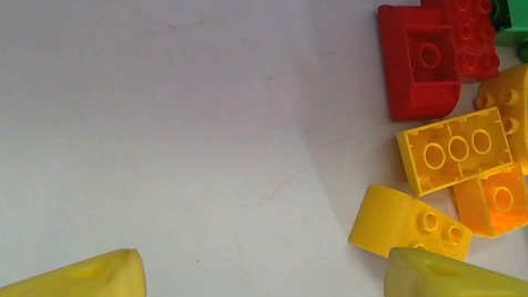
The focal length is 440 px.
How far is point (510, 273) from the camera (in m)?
0.247
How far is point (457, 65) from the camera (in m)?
0.226
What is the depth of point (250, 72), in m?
0.213
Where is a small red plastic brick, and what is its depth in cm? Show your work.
Position in the image: (424, 83)
Endpoints: (384, 65), (455, 55)
Span in pixels = √((455 − 384)² + (65 − 55)²) = 72 px
Real span ≈ 3.7 cm
Depth = focal length × real span / span in pixels = 440 × 3.7 / 72 = 22.6 cm
